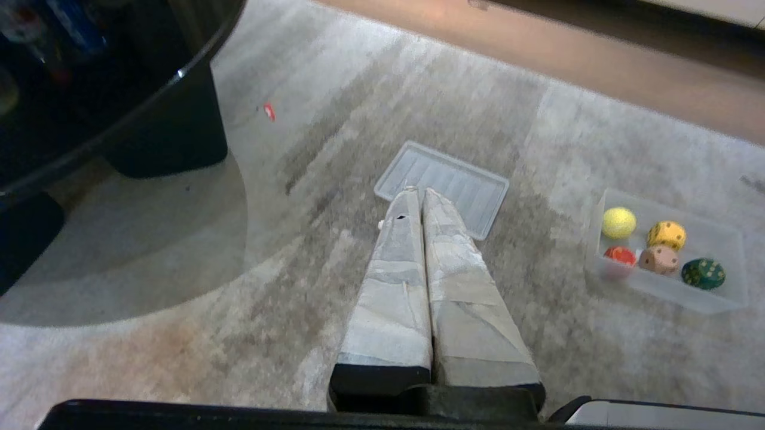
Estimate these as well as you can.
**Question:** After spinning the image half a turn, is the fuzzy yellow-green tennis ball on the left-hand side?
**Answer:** Yes

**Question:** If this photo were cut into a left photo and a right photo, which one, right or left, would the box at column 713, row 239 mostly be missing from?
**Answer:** Left

